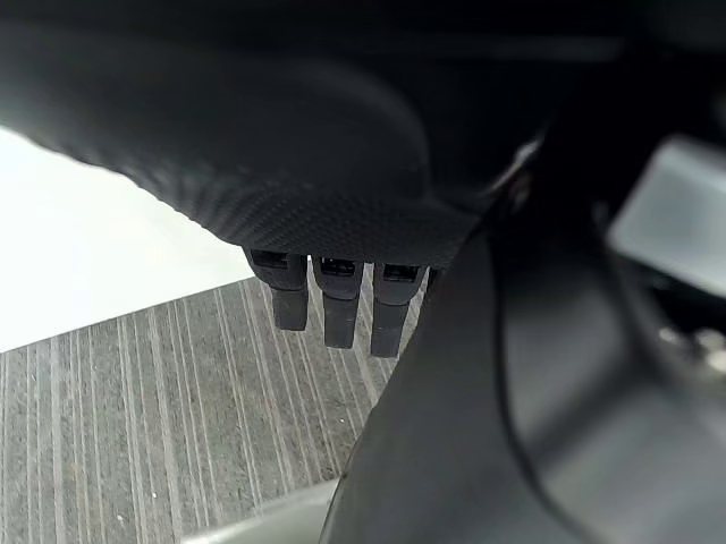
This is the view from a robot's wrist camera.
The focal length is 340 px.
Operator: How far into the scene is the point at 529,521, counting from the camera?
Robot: It's 5.1 cm away.
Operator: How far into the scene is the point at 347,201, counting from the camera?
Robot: It's 6.2 cm away.
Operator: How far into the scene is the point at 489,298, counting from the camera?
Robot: It's 6.3 cm away.
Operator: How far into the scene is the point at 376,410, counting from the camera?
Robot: It's 8.6 cm away.
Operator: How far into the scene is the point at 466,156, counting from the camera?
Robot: It's 5.5 cm away.
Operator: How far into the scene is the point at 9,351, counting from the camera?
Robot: It's 38.3 cm away.
